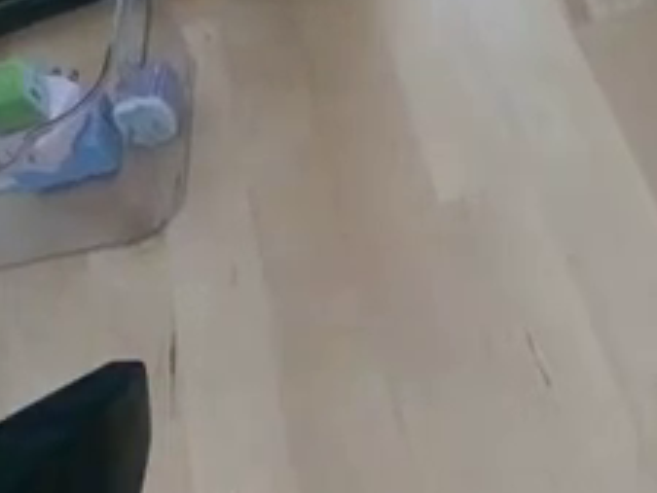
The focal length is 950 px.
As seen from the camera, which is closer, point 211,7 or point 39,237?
point 39,237

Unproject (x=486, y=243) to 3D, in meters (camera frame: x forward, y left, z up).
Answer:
(0.444, -0.074, 0.001)

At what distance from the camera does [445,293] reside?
43.7 centimetres

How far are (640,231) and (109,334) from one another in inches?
10.31

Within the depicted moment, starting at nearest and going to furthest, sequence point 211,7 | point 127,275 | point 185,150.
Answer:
point 127,275 → point 185,150 → point 211,7

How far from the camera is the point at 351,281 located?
455 mm

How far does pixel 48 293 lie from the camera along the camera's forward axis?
0.506 metres

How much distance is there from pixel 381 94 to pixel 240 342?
15.8 cm

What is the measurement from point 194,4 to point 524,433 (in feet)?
1.162

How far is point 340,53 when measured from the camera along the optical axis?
539 millimetres

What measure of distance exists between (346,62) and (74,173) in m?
0.163

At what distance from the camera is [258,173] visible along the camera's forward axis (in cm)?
50.9

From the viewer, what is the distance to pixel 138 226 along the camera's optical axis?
50.9 cm

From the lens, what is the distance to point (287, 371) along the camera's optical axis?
0.438 metres

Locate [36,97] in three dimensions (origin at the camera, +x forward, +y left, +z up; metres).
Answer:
(0.488, 0.149, 0.076)

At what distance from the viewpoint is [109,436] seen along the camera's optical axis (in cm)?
9.3

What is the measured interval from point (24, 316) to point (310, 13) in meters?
0.240

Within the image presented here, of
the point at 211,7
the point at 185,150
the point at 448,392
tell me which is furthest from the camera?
the point at 211,7

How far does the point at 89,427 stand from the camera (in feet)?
0.288

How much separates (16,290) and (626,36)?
0.350 metres

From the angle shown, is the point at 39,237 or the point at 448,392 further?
the point at 39,237

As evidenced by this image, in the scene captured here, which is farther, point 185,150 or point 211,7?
point 211,7

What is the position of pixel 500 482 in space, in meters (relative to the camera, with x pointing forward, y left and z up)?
(0.381, -0.070, -0.095)
